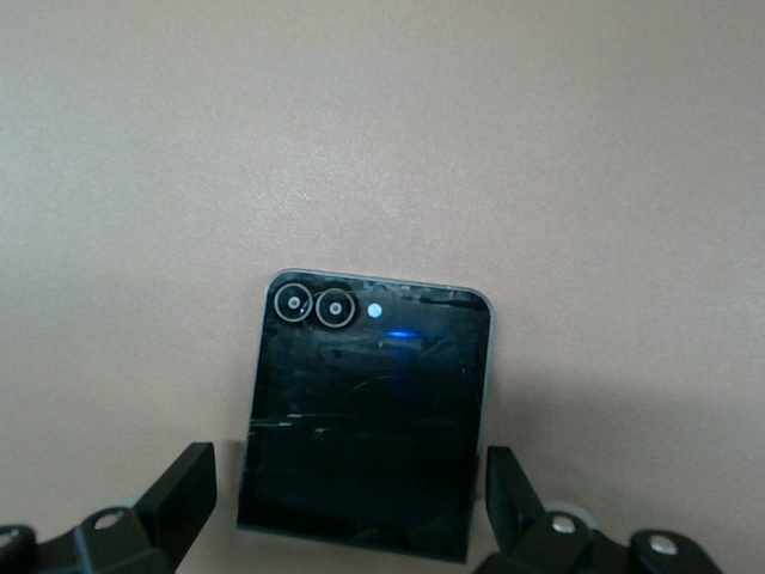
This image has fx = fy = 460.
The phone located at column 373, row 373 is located 0.039 meters from the end effector's fingertips.
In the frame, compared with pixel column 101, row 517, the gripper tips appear higher.
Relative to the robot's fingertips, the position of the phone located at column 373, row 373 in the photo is higher.
